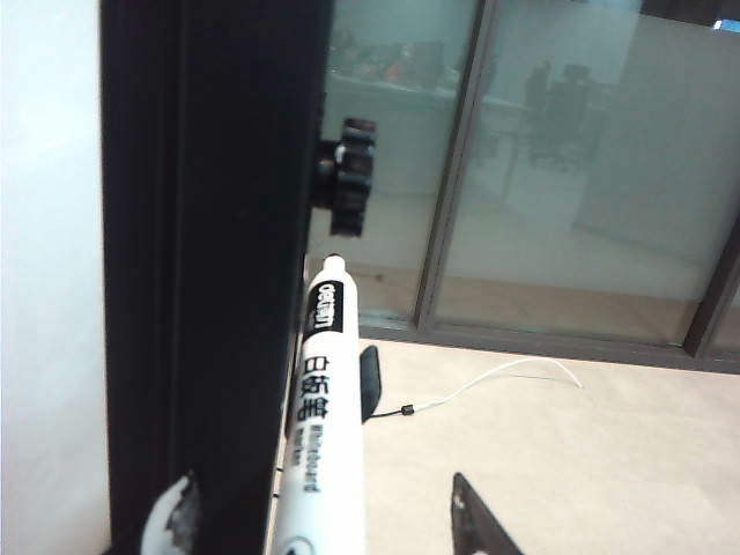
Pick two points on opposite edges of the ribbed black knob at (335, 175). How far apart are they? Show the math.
Actual span ≈ 1.0 cm
Edge pixels: (314, 173), (372, 180)
Apparent span = √((372 - 314)² + (180 - 173)²) = 58 px
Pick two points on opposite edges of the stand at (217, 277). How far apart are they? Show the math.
Actual span ≈ 3.4 cm
Edge pixels: (105, 277), (300, 277)
Apparent span = 300 - 105 = 195 px
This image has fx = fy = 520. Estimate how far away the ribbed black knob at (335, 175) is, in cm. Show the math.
Depth = focal length · actual span / apparent span = 520 · 1.0 / 58 = 9.0 cm
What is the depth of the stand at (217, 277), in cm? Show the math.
Depth = focal length · actual span / apparent span = 520 · 3.4 / 195 = 9.1 cm
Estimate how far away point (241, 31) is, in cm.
7.6
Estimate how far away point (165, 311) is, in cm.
9.2
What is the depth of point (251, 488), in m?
0.108
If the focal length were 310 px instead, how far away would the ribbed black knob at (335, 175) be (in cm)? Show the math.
Depth = focal length · actual span / apparent span = 310 · 1.0 / 58 = 5.3 cm
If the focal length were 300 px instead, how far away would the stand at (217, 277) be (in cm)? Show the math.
Depth = focal length · actual span / apparent span = 300 · 3.4 / 195 = 5.2 cm
